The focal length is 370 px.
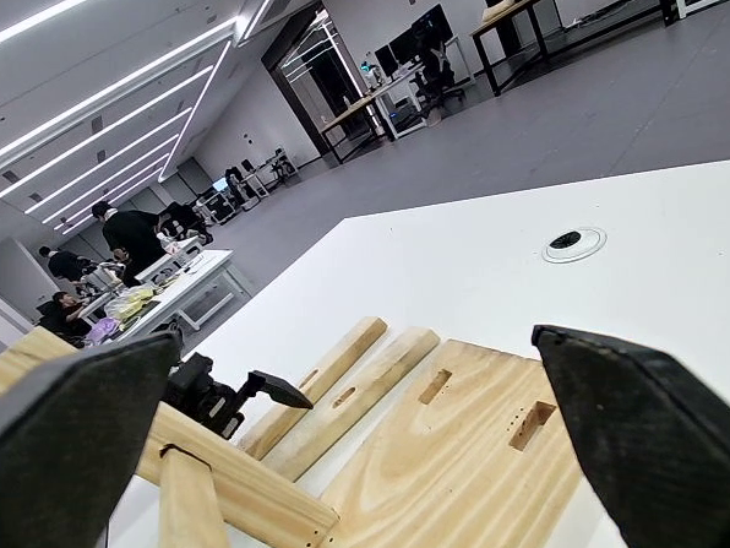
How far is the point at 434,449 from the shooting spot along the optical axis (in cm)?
24.4

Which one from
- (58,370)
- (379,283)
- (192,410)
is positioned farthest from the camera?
(379,283)

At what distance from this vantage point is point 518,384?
0.246m

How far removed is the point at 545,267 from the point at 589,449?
1.029ft

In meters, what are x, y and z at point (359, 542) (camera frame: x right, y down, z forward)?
(-0.003, 0.168, 0.223)

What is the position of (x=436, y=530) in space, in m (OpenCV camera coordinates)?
(0.040, 0.144, 0.199)

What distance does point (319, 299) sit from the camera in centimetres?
62.3

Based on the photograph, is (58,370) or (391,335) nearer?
(58,370)

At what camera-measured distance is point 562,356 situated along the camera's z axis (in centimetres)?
8.1

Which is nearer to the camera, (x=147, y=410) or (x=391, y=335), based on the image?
(x=147, y=410)

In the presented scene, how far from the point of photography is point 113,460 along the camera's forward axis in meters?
0.068

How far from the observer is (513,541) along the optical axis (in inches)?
6.89

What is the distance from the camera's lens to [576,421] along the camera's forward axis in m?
0.079

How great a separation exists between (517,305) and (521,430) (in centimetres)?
14.0

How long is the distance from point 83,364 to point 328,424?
0.292 meters

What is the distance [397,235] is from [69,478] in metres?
0.596

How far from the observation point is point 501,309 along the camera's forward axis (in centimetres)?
34.2

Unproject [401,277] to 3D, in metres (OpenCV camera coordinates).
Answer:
(0.050, 0.006, 0.517)

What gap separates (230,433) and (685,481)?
1.227 feet

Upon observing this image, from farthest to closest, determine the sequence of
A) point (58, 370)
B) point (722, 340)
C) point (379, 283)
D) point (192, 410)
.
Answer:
point (379, 283) → point (192, 410) → point (722, 340) → point (58, 370)

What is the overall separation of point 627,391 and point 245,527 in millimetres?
237

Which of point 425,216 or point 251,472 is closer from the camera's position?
point 251,472

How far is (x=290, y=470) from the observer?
31.9cm
